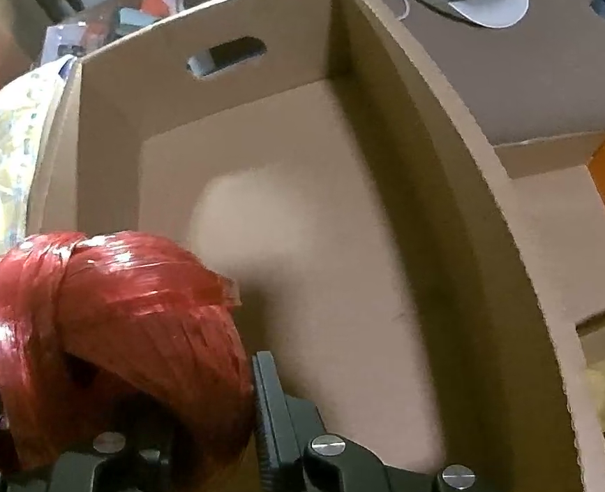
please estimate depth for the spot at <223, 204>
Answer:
It's 31.4 centimetres away.
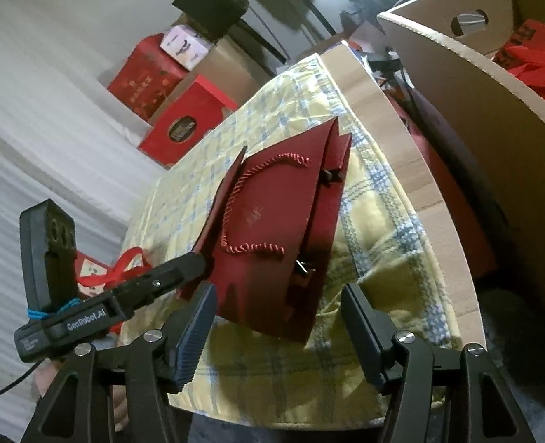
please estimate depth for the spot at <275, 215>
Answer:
It's 16.1 centimetres away.
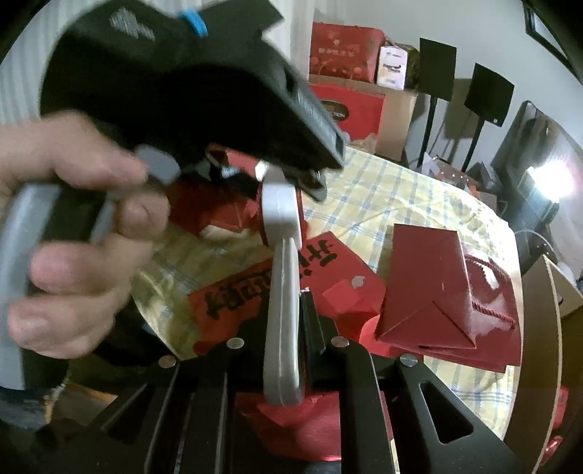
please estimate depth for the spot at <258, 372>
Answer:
It's 6.8 centimetres away.
